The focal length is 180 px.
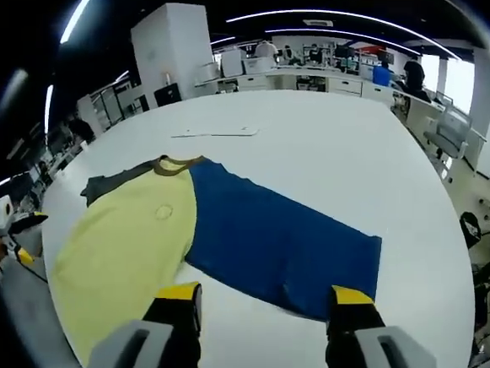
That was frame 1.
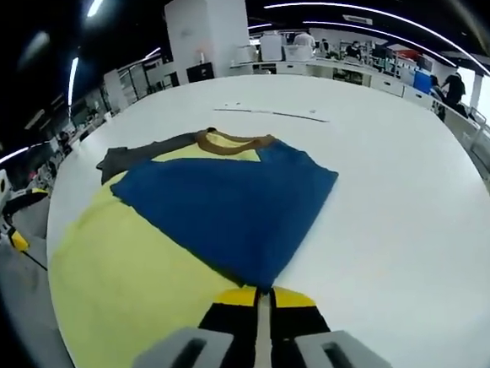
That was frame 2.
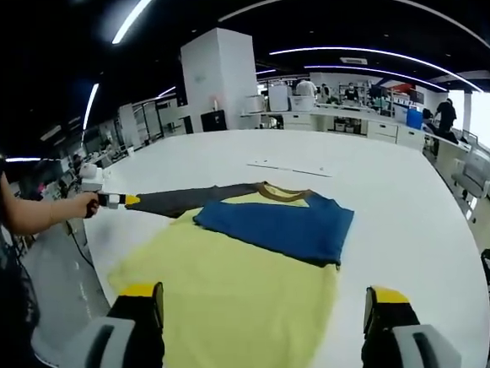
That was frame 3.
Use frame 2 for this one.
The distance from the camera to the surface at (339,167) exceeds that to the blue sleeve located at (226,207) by 1.1 in.
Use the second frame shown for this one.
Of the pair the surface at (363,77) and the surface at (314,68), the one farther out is the surface at (363,77).
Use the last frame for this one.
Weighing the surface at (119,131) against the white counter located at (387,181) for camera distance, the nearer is the white counter located at (387,181).
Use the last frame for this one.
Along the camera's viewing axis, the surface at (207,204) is 16.2 in out.
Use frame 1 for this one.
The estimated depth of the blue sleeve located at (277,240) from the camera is 7.3 in.
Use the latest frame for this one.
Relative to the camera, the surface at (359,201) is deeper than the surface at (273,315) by 6.9 in.
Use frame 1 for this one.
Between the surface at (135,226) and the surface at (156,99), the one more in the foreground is the surface at (135,226).
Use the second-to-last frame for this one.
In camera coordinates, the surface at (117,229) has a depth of 7.1 in.
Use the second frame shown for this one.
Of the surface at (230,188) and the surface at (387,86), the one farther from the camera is the surface at (387,86).
